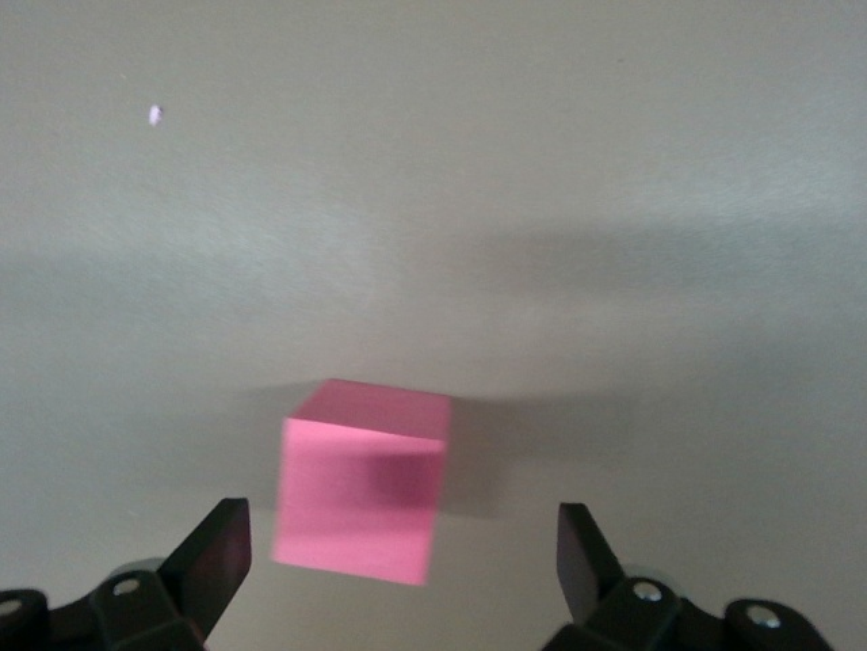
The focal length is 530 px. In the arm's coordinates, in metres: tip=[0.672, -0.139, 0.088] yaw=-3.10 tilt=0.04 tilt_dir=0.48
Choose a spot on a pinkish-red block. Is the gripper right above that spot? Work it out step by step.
Pinkish-red block: pixel (362, 498)
Where the gripper would land: (413, 488)
Gap right in the image ~ -0.020 m
Gap up in the image ~ -0.004 m
Image right, in the arm's axes = (cos(yaw), sin(yaw)) = (cos(-3.10), sin(-3.10)) = (-0.999, -0.042)
Image up, in the arm's axes = (-sin(yaw), cos(yaw)) = (0.042, -0.999)
Move = gap right * image right + gap up * image up = -0.020 * (-0.999, -0.042) + (-0.004) * (0.042, -0.999) = (0.020, 0.005) m
New position = tip + move = (0.672, -0.139) + (0.020, 0.005) = (0.692, -0.134) m
Length of the move = sqrt(0.020**2 + 0.005**2) = 0.021 m
Lined up (within 0.02 m)? 0.021 >= 0.02, so no
